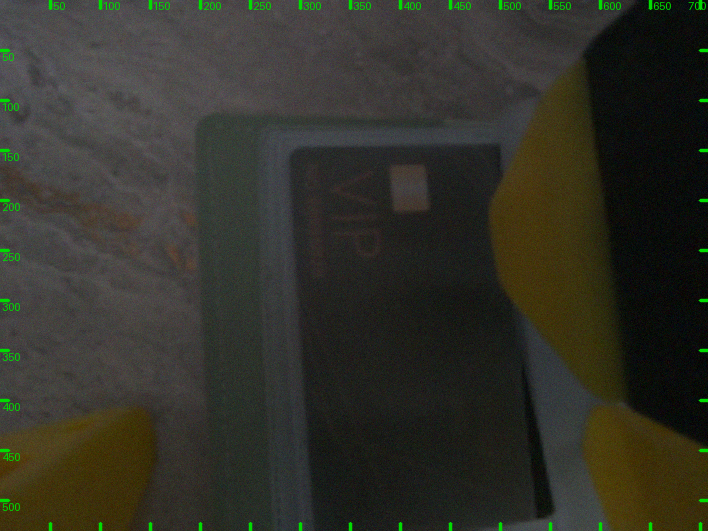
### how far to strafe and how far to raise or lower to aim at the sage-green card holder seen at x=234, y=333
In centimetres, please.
left by 2.9; up by 1.7

